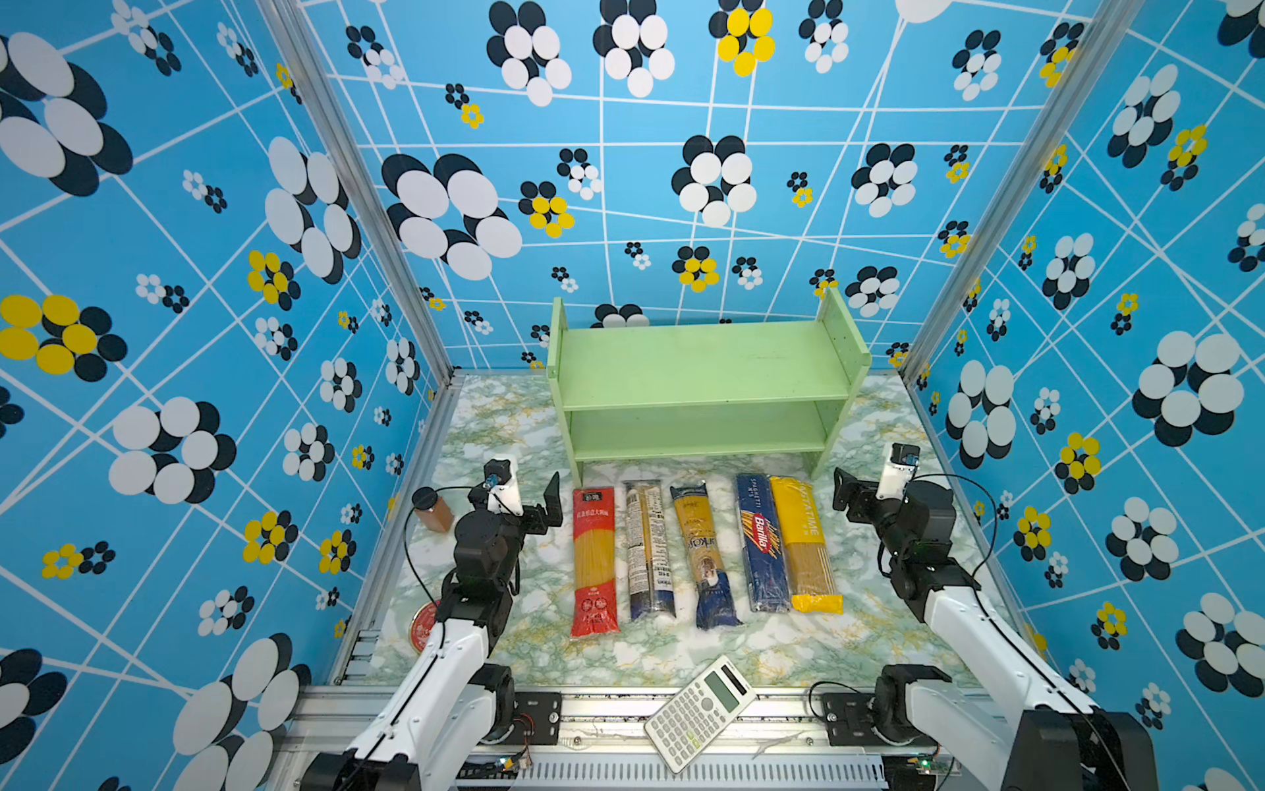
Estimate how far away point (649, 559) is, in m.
0.88
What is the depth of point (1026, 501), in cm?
89.8
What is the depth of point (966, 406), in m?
1.05
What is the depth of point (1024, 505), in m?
0.89
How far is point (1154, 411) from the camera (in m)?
0.66
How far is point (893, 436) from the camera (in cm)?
110.0
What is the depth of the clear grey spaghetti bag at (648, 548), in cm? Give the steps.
True size ≈ 25.8 cm
Endpoints: (642, 481), (653, 615)
Apparent size = √((653 − 642)² + (615 − 481)²) = 134 px
Focal length ≈ 480 px
Depth = focal length × true size ÷ apparent size = 480 × 25.8 ÷ 134 = 92.4 cm
